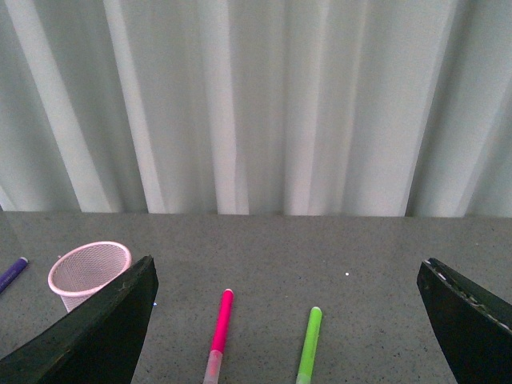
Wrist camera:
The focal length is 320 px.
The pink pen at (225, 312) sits 35 cm from the gripper's fingertips.
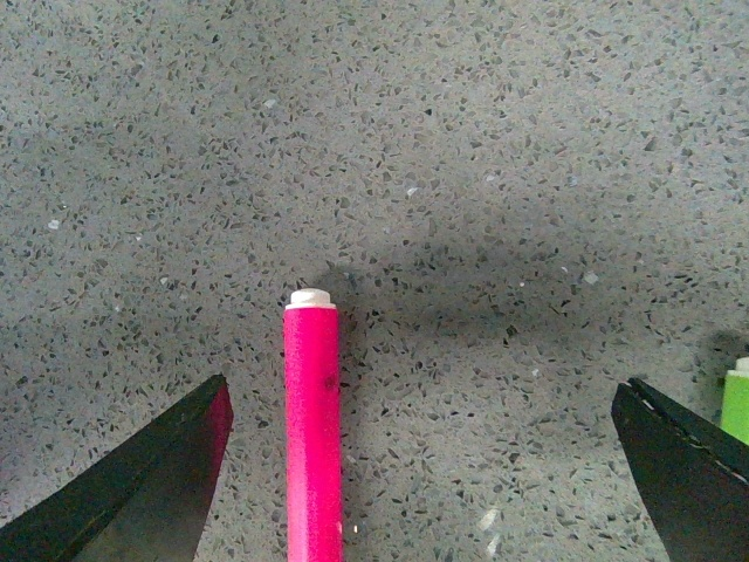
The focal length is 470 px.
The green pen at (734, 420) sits 8 cm from the gripper's fingertips.
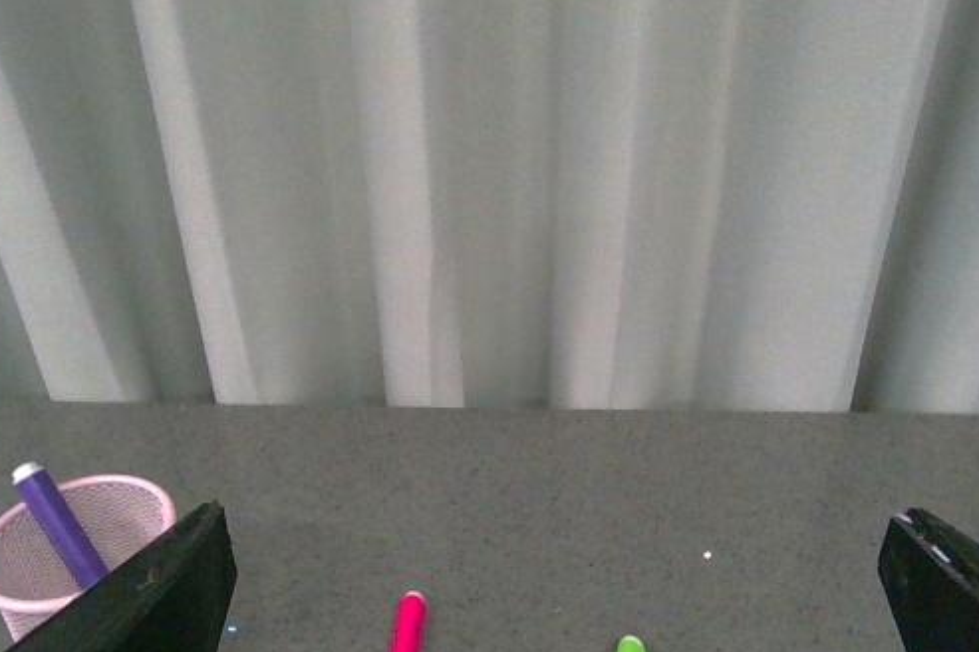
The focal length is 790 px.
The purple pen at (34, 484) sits 38 cm from the gripper's fingertips.
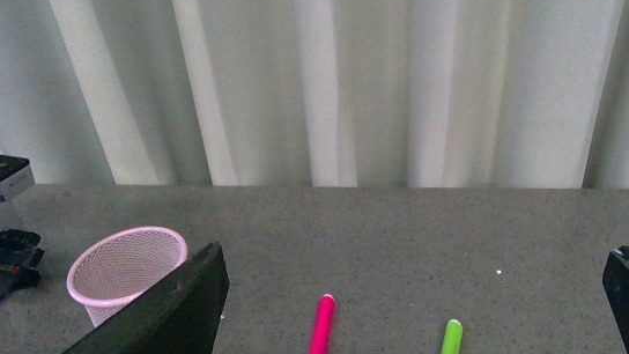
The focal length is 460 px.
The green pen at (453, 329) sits 35 cm from the gripper's fingertips.
